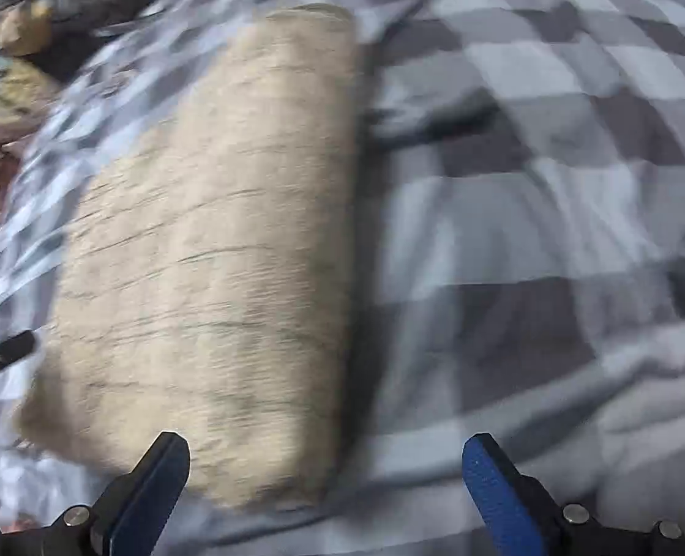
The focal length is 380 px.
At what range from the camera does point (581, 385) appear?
4.97 inches

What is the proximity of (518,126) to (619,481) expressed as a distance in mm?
178

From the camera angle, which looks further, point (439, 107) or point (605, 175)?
point (439, 107)

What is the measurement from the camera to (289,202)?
0.17m

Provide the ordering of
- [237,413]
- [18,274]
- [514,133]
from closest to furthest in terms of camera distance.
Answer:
[237,413] < [514,133] < [18,274]

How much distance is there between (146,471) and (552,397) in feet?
0.47

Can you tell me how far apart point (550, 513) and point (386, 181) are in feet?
0.54

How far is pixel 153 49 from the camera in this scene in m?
0.47

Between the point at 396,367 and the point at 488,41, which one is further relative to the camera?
the point at 488,41

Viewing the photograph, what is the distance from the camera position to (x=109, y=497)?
61 mm

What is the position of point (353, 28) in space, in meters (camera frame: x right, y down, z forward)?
(0.012, -0.214, 0.270)

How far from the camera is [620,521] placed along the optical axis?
95 mm

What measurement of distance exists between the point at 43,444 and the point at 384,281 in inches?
9.27

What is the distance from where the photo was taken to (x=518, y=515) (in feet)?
0.21

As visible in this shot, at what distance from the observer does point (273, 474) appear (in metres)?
0.12

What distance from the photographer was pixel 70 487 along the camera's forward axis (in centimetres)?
19.3

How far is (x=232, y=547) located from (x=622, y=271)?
22.6cm

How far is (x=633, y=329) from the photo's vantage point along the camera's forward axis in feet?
0.41

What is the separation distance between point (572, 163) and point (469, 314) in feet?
0.32

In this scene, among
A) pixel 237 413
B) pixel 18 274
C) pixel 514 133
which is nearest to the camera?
pixel 237 413

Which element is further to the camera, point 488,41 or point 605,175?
point 488,41

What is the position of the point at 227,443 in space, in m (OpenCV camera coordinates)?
(-0.044, 0.063, 0.130)

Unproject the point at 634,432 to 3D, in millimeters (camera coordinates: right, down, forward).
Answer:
(120, 56, 109)
